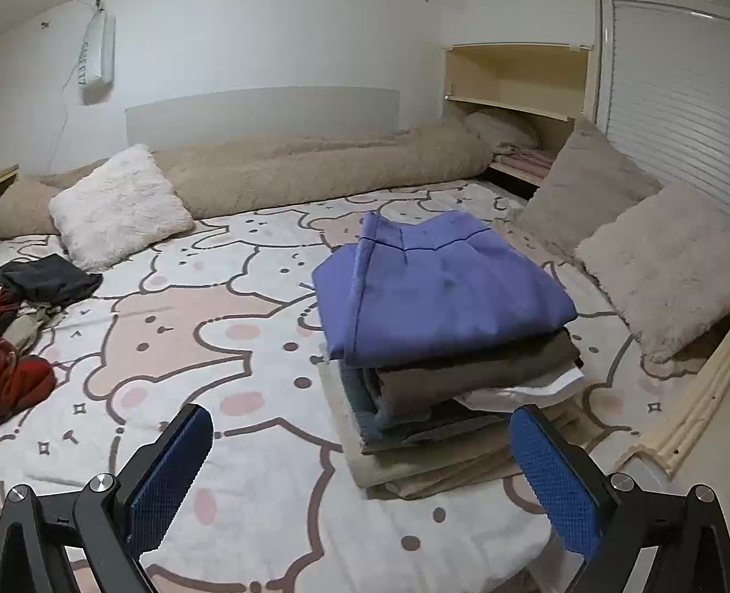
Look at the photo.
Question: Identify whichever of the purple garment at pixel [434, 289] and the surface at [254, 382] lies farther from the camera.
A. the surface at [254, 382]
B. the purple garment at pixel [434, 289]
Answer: A. the surface at [254, 382]

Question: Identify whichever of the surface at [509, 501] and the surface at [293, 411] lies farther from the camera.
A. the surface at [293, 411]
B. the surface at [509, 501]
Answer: A. the surface at [293, 411]

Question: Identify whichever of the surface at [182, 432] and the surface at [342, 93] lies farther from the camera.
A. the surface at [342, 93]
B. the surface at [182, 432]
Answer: A. the surface at [342, 93]

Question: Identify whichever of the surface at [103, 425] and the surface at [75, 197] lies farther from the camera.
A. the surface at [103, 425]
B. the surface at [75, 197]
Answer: B. the surface at [75, 197]

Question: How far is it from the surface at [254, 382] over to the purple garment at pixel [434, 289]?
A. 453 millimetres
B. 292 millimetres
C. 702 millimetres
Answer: B. 292 millimetres

